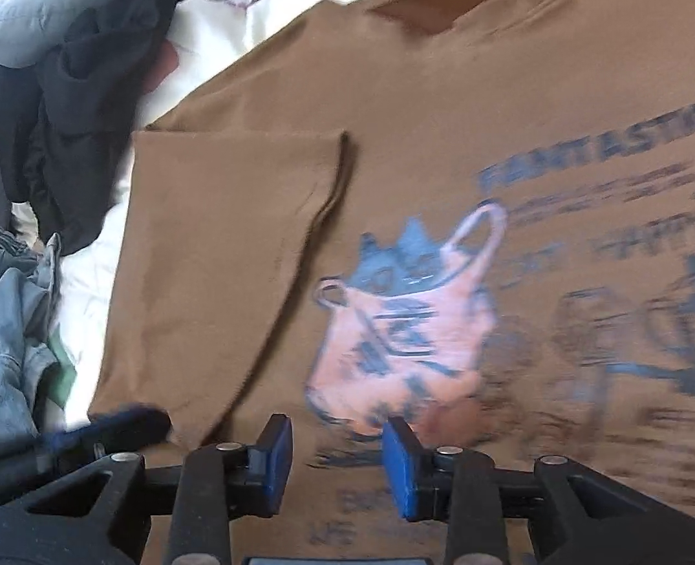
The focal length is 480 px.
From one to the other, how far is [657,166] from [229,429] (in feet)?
0.750

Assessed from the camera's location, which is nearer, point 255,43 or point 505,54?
point 505,54

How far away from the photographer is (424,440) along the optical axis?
0.176 m

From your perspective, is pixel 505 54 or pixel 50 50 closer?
pixel 505 54

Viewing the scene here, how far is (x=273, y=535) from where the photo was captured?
19.2cm

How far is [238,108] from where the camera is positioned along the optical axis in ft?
1.028

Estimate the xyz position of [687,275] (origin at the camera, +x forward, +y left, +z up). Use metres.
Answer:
(0.144, -0.124, 0.005)

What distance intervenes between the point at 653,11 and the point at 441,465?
245 mm

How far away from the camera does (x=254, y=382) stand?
228 millimetres

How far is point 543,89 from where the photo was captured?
20.5 cm

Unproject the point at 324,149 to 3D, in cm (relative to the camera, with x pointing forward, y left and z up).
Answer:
(25.7, 1.2, 7.3)

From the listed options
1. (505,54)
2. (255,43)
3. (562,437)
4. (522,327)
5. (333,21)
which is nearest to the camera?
(562,437)

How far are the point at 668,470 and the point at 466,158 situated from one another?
6.20 inches

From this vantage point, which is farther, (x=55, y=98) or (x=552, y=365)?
(x=55, y=98)

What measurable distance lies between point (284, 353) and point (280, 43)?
226 mm

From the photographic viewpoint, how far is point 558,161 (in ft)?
0.619

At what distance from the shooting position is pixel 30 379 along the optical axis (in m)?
0.309

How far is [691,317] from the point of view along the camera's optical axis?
0.138 m

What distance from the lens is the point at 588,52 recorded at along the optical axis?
198mm

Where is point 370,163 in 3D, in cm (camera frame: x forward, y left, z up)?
(24.3, -1.2, 6.1)

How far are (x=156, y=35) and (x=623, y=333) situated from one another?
0.390m

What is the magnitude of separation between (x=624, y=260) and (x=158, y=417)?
20.1 centimetres

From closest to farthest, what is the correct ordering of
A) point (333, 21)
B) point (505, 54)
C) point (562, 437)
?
point (562, 437)
point (505, 54)
point (333, 21)
